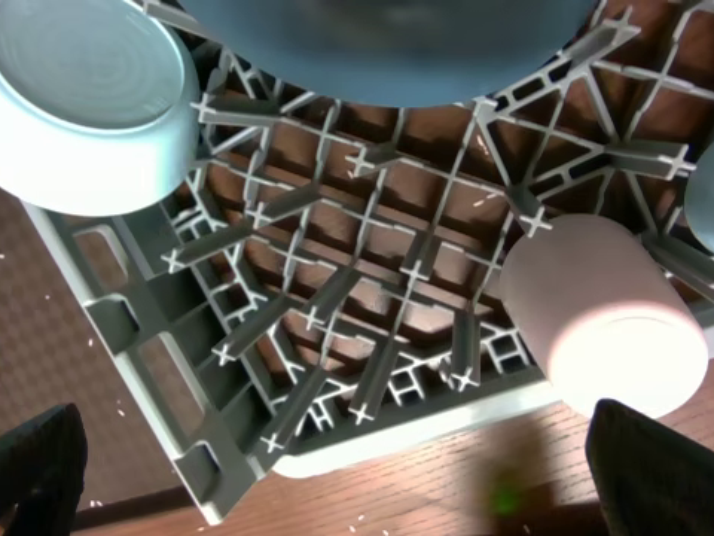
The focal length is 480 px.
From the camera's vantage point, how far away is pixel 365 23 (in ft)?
0.513

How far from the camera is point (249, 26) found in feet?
0.517

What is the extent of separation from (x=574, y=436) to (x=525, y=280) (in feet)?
0.455

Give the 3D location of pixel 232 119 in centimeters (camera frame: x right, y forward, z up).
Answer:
(-6.0, 22.9, 7.1)

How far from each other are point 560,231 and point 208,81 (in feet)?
0.695

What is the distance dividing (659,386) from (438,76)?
142mm

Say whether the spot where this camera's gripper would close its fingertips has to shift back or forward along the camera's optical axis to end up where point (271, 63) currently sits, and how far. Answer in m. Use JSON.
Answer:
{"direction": "forward", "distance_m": 0.071}

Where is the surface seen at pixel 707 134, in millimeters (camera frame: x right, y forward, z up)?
(177, 247, 67)

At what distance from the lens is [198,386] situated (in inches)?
11.31

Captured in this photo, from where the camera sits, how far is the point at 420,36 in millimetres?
160

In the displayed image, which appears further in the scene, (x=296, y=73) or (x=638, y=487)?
(x=296, y=73)

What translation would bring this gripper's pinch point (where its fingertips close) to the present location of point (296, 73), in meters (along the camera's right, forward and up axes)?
(-0.018, 0.071, 0.102)

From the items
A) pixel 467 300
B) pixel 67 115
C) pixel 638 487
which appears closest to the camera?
pixel 638 487

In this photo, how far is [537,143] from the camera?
263 mm

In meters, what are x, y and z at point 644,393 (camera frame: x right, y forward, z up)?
(0.110, 0.187, -0.048)

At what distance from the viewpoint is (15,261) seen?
37.2 centimetres

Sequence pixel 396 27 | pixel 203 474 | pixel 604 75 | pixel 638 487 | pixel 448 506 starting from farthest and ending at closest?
pixel 448 506 > pixel 203 474 > pixel 604 75 > pixel 396 27 > pixel 638 487

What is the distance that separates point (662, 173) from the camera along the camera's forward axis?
181 mm

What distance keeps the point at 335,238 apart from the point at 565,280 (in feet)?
0.484

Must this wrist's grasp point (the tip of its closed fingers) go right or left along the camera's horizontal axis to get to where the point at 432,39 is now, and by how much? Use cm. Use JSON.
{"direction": "right", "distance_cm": 2.8}

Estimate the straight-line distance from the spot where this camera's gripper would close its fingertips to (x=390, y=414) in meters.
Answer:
0.228

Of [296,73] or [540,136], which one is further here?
[540,136]

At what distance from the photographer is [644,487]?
82mm

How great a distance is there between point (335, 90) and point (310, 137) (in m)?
0.127

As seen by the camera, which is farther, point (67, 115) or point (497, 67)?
point (67, 115)

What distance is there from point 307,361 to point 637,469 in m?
0.269

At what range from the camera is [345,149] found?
291 millimetres
